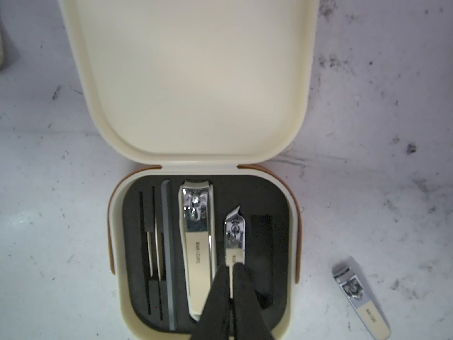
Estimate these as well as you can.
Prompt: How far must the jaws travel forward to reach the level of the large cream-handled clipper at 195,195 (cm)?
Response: 2.6 centimetres

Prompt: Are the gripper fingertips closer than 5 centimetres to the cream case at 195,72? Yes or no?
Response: no

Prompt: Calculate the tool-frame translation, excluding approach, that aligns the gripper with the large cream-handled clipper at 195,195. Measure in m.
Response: left by 0.019 metres, then up by 0.027 metres

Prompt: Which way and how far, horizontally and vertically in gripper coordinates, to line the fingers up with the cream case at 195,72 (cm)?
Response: left by 1.7 centimetres, then up by 8.5 centimetres

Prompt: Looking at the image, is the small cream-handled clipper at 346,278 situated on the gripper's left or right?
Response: right

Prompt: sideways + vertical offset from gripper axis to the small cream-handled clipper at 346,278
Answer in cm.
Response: right by 7.5 centimetres, then down by 2.7 centimetres

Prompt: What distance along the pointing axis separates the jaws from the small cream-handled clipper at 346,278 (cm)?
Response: 1.8 centimetres

